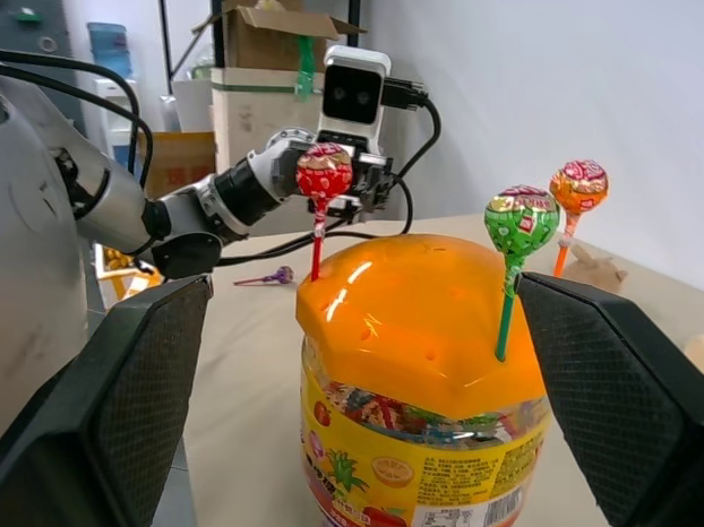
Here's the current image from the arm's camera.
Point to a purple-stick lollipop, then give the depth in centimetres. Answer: x=278, y=276, 60.9 centimetres
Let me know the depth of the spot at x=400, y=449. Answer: 20.0 centimetres.
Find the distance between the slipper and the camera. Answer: I can't tell, because I don't see any slipper.
